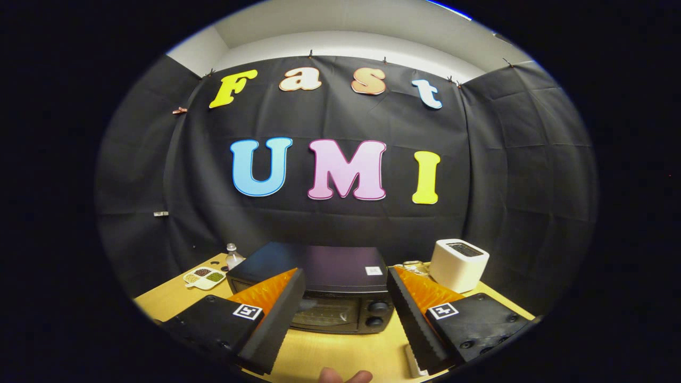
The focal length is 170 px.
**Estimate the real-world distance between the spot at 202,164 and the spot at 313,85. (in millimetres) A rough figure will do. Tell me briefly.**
Roughly 767 mm.

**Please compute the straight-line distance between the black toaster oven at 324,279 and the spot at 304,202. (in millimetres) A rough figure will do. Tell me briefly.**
It comes to 515 mm.

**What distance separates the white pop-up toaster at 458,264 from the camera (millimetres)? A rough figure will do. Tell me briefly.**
Roughly 388 mm from the viewpoint.

